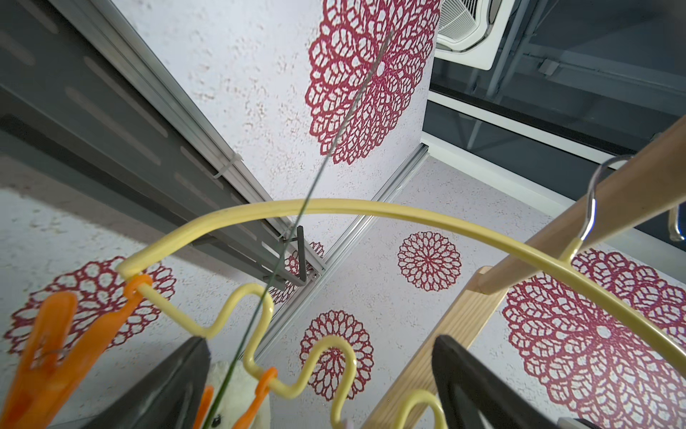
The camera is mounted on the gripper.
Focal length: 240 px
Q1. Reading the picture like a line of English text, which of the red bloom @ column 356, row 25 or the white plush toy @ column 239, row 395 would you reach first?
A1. the white plush toy

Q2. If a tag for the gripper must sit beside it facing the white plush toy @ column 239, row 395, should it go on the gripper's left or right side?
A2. left

